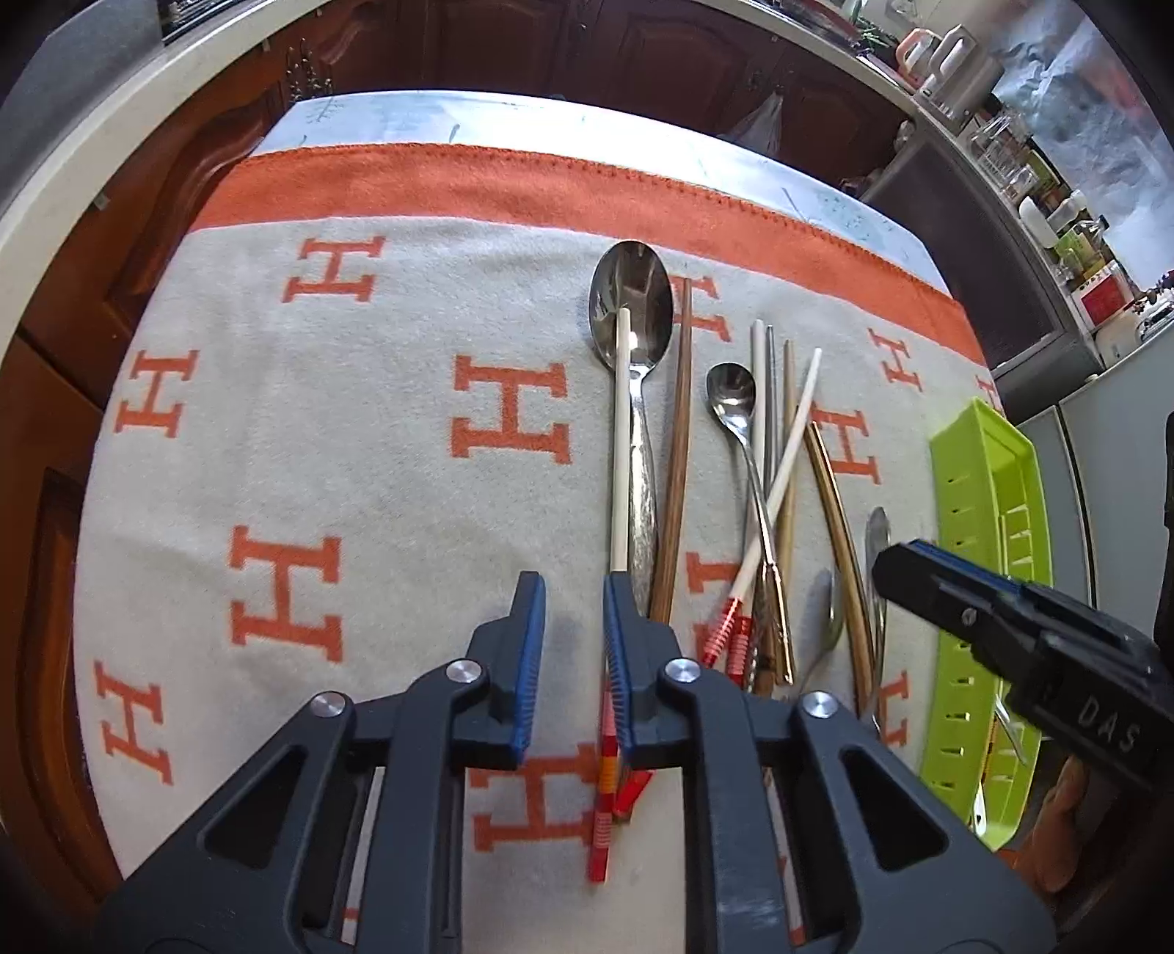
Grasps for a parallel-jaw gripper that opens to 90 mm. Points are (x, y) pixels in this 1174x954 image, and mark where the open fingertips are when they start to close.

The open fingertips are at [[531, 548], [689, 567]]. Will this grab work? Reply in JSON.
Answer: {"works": false, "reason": "slips"}

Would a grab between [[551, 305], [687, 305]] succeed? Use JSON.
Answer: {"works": true}

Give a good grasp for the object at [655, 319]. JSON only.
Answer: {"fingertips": [[564, 317], [684, 321]]}

